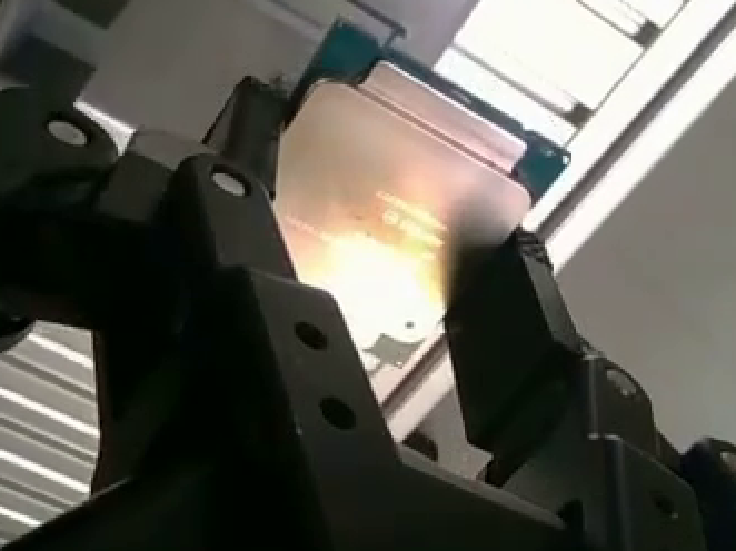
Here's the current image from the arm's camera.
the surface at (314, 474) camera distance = 70 mm
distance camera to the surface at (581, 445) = 105 mm
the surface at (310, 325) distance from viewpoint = 87 mm
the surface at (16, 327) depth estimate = 99 mm
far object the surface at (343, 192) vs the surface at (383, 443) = The surface at (343, 192)
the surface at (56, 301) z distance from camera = 102 mm
